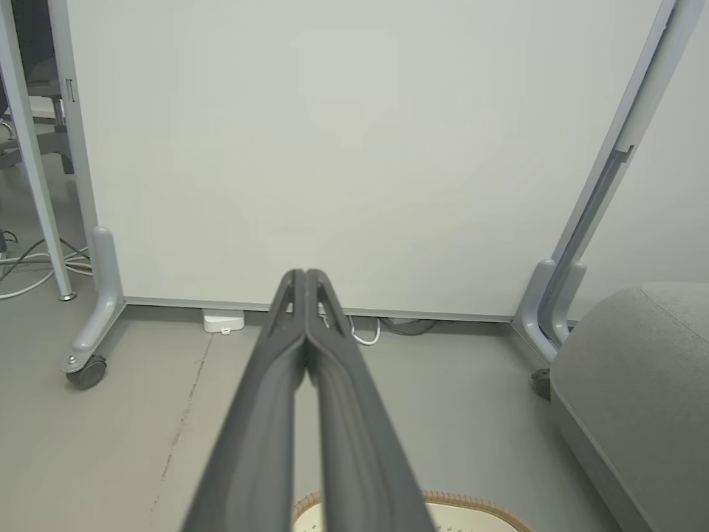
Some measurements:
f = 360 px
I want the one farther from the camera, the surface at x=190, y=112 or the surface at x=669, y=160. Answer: the surface at x=669, y=160
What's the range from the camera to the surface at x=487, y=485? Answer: 620 mm
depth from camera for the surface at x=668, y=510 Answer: 457 mm
